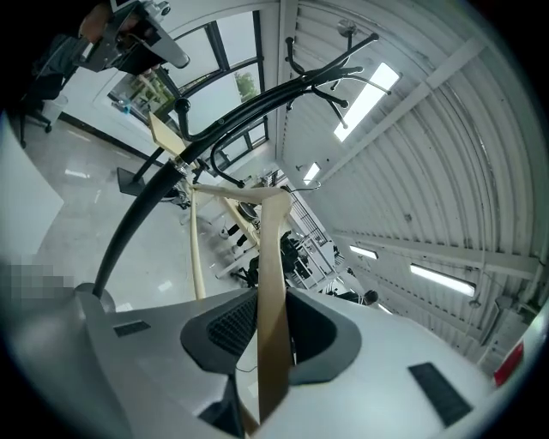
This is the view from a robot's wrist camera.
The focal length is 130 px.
Compute the depth of the point at (255, 136) in camera coordinates.
A. 473 cm B. 229 cm C. 329 cm
C. 329 cm
Compute the depth of the rack at pixel (171, 180) in camera coordinates.
A. 47 cm B. 212 cm C. 22 cm D. 99 cm
C. 22 cm
Compute the depth of the point at (320, 135) in camera coordinates.
A. 108 cm B. 222 cm
B. 222 cm
Compute the depth of the point at (305, 105) in camera coordinates.
A. 190 cm B. 91 cm C. 273 cm D. 132 cm
A. 190 cm
Compute the depth of the point at (304, 139) in camera coordinates.
A. 124 cm B. 273 cm
B. 273 cm
Compute the depth of the point at (346, 133) in camera coordinates.
A. 134 cm B. 36 cm C. 69 cm D. 260 cm
A. 134 cm
Measure how far the point at (320, 135) and the rack at pixel (171, 180) are from each other.
A. 88 cm B. 279 cm C. 49 cm D. 157 cm
B. 279 cm
